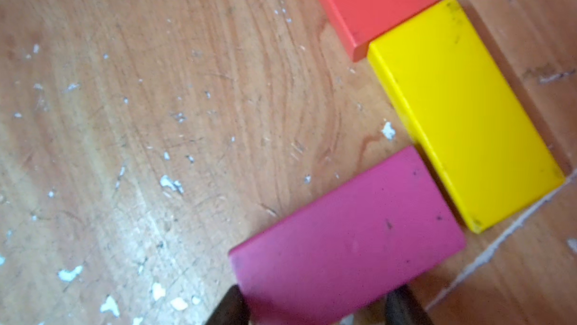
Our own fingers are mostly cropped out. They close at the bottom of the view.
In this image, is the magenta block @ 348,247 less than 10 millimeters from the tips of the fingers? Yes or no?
No.
